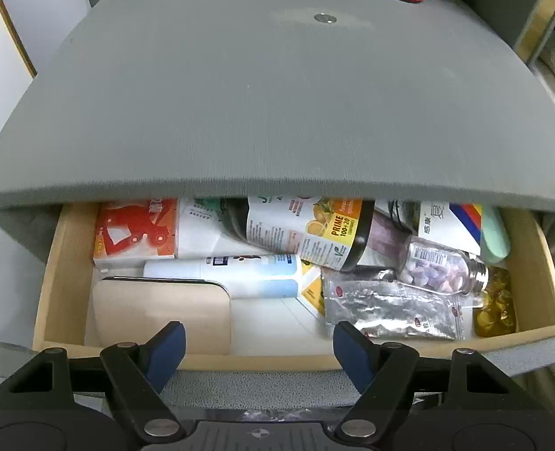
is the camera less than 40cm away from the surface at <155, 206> yes
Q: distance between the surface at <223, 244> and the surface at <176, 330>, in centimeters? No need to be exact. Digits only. 16
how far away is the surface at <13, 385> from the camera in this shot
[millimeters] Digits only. 59
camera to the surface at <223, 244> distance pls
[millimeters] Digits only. 286
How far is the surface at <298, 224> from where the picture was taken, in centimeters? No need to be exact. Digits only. 27
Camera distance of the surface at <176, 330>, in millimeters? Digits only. 126
